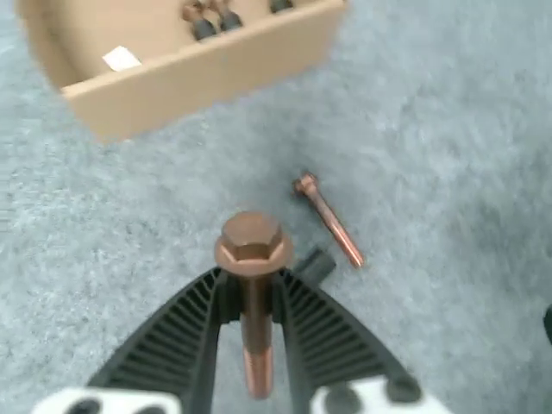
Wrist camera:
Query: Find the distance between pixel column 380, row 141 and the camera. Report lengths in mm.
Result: approx. 307 millimetres
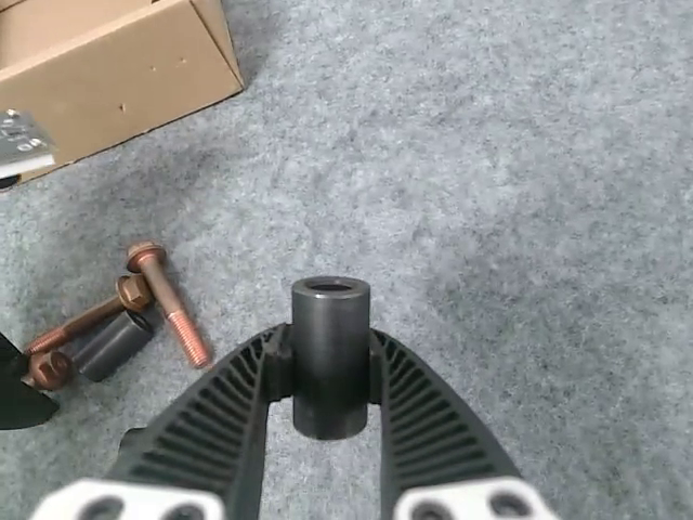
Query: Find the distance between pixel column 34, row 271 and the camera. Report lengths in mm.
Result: approx. 279 millimetres
